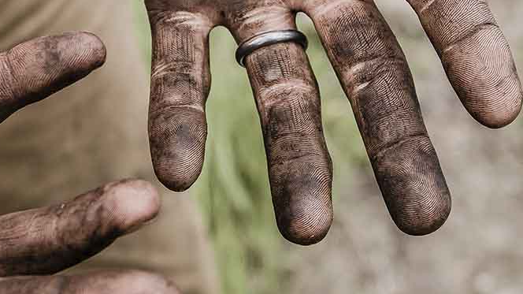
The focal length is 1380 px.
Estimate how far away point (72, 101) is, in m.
0.637
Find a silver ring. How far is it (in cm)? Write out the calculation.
Pixel: (268, 42)
Opposite edges: (235, 50), (303, 33)
Span in the image = sqrt((303 - 235)**2 + (50 - 33)**2) = 70 px
True span ~ 2.6 cm
Depth = focal length * true span / span in the image = 1380 * 2.6 / 70 = 51.3 cm
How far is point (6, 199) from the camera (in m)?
0.645
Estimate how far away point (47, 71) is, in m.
0.463
